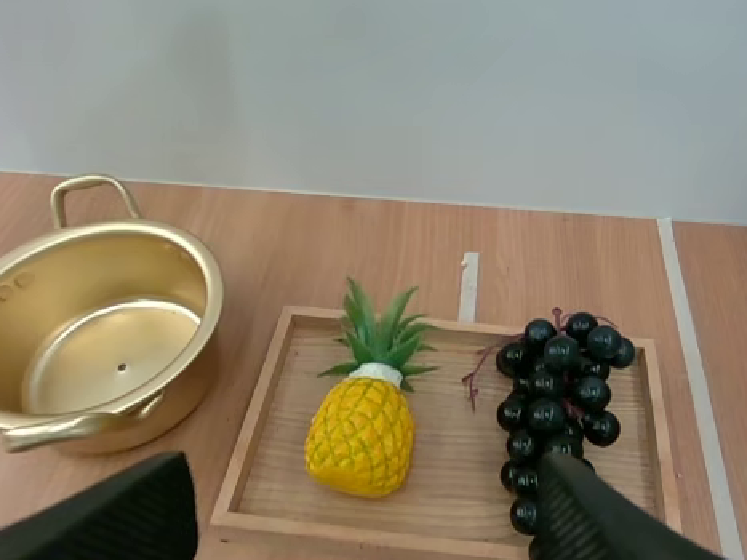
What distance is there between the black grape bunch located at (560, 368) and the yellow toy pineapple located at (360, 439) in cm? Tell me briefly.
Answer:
The distance is about 12.3 centimetres.
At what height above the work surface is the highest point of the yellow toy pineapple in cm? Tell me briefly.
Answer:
It reaches 6.6 centimetres.
